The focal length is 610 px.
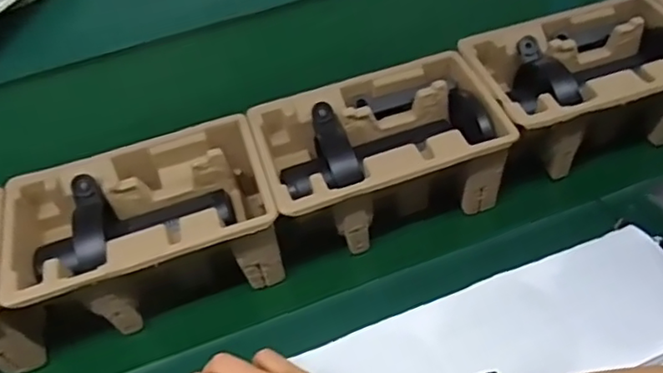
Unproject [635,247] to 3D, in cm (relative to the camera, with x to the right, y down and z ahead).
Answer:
(24.1, 4.8, 46.8)

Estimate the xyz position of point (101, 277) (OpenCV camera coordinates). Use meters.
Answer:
(-0.184, 0.073, 0.503)

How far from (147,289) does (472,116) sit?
347 mm

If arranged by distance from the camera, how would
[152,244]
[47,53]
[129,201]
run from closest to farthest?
[152,244] < [129,201] < [47,53]

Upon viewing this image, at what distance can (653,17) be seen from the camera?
62.1 cm

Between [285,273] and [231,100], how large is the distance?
0.634m

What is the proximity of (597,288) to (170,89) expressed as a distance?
2.927 ft

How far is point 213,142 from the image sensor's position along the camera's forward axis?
60.4 cm

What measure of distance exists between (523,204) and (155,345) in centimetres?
39.6

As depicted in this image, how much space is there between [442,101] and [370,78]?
77mm

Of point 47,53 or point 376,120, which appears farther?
point 47,53

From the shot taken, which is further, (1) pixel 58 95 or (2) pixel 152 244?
(1) pixel 58 95

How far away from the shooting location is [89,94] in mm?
1109

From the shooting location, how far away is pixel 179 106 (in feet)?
3.818

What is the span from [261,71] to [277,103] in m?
0.561

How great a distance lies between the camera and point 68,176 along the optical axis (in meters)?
0.578

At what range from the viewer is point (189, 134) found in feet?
1.970

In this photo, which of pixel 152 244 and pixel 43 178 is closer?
pixel 152 244

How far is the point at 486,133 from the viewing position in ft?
1.846

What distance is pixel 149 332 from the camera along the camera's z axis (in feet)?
1.985

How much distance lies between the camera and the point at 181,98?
3.788 feet

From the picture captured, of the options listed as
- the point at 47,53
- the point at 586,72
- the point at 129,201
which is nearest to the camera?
the point at 129,201

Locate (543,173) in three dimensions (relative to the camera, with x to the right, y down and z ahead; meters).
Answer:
(0.222, -0.014, 0.626)
